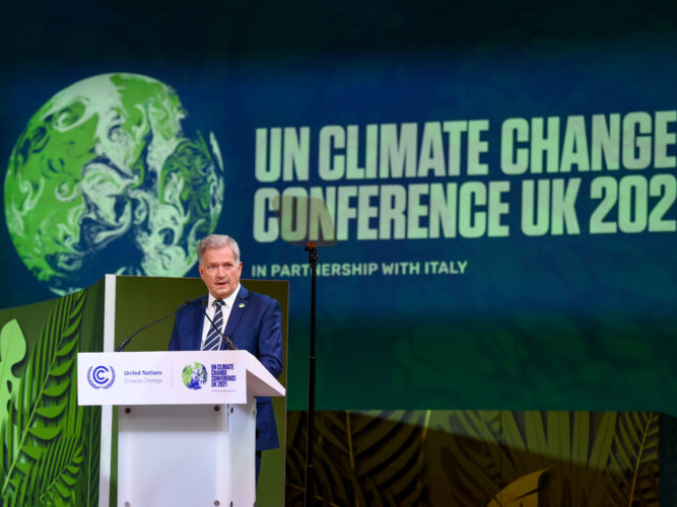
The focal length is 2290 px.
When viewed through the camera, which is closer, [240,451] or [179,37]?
[240,451]

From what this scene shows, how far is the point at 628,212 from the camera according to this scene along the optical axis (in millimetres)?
13897

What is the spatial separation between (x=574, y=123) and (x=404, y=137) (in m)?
1.21

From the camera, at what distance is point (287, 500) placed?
34.3 ft

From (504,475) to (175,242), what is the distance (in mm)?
5947

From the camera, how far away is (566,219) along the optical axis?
46.3ft

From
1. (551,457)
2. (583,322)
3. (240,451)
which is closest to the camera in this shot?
(240,451)

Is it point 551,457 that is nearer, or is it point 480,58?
point 551,457

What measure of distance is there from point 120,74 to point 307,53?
4.96ft

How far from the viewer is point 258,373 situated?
6.72 meters

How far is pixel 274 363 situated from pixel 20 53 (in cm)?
913

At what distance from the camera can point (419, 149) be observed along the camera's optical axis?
48.5 ft

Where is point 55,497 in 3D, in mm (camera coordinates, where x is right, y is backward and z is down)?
(-1059, -8568, 913)

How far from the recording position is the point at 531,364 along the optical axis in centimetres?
1405

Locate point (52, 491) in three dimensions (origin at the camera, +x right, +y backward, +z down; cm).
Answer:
(-107, -858, 89)

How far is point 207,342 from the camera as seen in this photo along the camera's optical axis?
25.2 ft

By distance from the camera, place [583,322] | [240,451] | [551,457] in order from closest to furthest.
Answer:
[240,451] < [551,457] < [583,322]

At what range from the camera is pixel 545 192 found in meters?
14.2

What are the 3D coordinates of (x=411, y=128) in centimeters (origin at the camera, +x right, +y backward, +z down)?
(47, -1486, -81)

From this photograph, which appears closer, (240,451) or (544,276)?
(240,451)

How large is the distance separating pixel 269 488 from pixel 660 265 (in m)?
5.29

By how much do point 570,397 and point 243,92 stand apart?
3322 mm

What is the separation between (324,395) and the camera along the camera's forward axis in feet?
48.6
